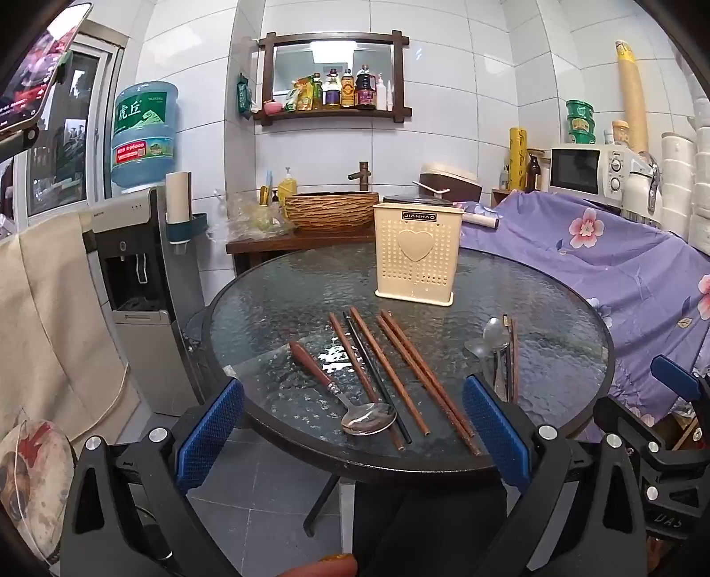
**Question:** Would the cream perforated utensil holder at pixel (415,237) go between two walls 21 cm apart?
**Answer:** yes

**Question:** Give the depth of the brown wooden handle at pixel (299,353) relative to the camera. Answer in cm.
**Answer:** about 30.6 cm

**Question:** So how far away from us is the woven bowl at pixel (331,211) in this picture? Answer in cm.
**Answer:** about 93.5 cm

